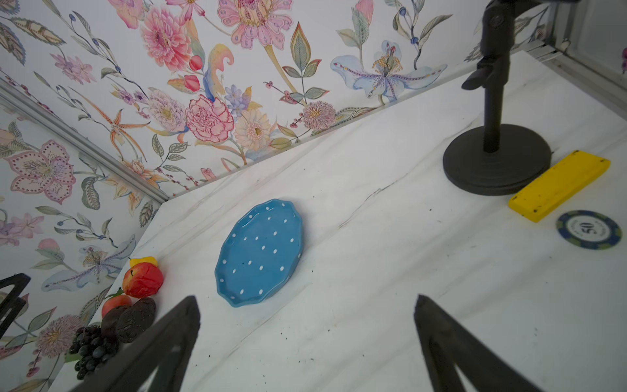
Question: Which way to the yellow block at column 540, row 199 from the tool tip, left or right? Tell me briefly.
Answer: right

Question: How far is the yellow block at column 540, row 199 beyond where the jaws currently end, along the gripper axis? Tell me briefly.
Answer: 14.9 cm along the approach axis.

Question: Hey, is the blue dotted fruit bowl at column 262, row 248 within 70 cm of your fingertips right now? True or false?
Answer: true

